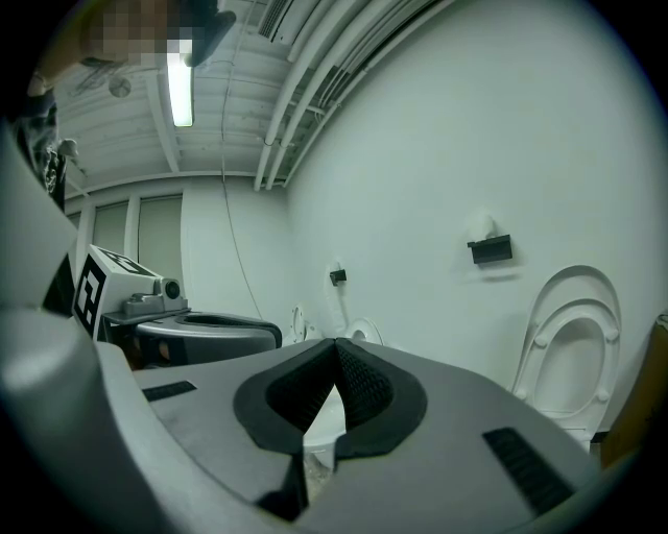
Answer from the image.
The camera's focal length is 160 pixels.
From where the picture was taken, the spot at pixel (432,320) is about 0.77 m away.
The camera depth at the white wall located at (438,135) is 0.58 m.
Of the spot at pixel (405,172) and the spot at pixel (230,225), the more remote from the camera is the spot at pixel (230,225).
From the viewpoint of this photo, the spot at pixel (269,255) is 2.13 m away.
